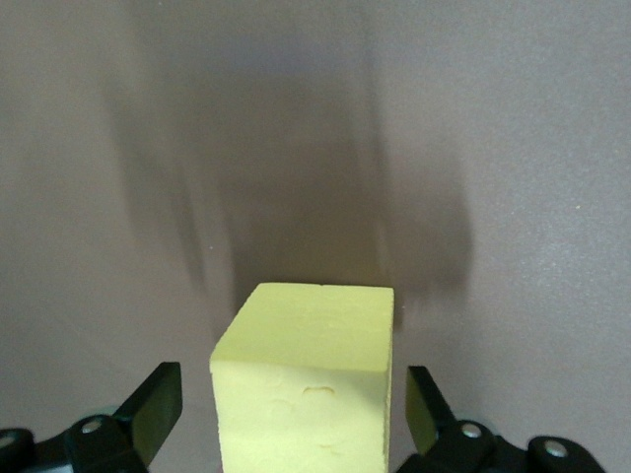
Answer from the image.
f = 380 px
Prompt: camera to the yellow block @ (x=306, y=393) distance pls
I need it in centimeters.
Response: 12

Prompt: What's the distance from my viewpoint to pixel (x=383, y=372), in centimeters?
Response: 12

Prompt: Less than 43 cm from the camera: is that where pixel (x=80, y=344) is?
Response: Yes

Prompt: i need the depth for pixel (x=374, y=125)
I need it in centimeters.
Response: 15

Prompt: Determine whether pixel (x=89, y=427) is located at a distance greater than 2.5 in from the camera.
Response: Yes

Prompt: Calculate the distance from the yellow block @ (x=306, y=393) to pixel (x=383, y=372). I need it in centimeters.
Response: 3

